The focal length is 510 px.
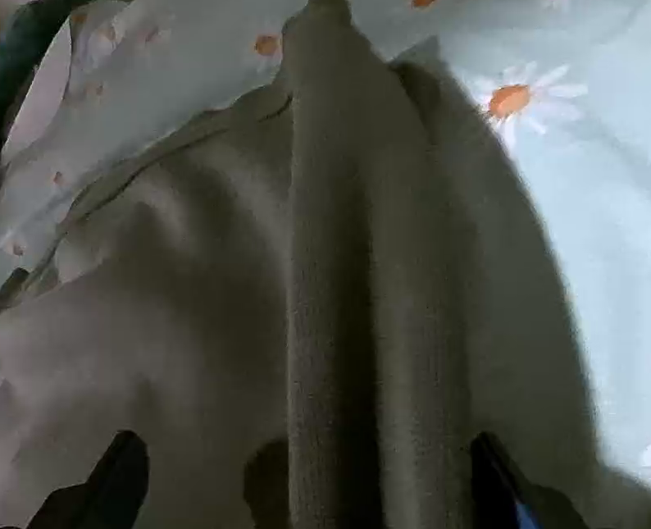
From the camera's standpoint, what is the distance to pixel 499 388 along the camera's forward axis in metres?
0.13

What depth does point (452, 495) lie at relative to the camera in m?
0.10

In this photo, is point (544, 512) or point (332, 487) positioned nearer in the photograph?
point (544, 512)

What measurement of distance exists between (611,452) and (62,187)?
1.920 feet

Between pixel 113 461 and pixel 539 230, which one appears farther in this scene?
pixel 539 230

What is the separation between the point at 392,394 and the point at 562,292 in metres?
0.06

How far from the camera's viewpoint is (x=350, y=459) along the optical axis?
118 mm

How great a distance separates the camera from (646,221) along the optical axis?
0.12 m

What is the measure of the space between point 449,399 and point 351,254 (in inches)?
1.97

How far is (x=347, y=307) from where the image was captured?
0.14 meters

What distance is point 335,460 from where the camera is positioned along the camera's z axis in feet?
0.39

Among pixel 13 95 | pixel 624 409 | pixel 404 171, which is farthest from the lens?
pixel 13 95

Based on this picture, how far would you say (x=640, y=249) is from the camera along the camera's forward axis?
12.1 centimetres

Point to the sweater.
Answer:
(226, 292)

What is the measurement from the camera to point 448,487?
101mm

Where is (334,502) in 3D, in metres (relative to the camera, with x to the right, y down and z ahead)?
(0.002, 0.058, 0.115)

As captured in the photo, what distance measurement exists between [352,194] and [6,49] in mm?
1048

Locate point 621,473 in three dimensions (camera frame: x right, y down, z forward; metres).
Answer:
(0.076, 0.050, 0.104)
